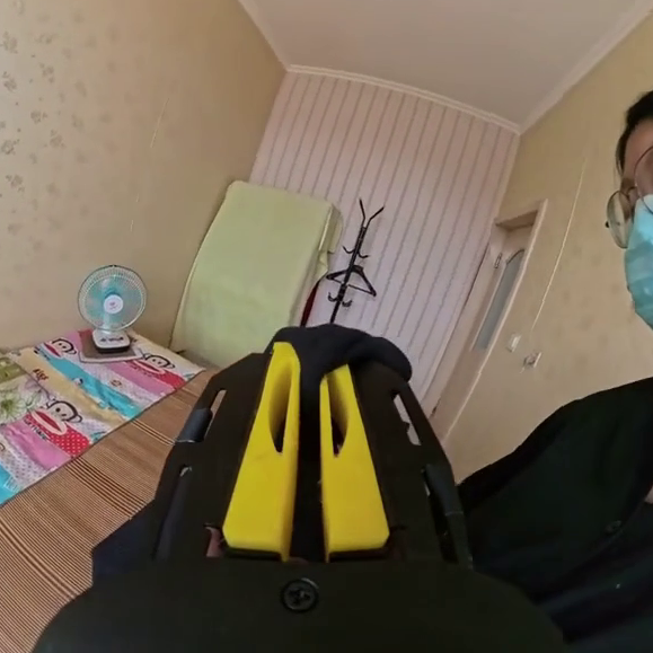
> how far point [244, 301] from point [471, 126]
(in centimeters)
239.3 cm
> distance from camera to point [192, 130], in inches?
69.3 in
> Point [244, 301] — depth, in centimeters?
240.8 cm
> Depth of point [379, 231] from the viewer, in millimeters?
2508 mm
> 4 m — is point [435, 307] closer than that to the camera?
Yes
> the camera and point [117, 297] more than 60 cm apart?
Yes
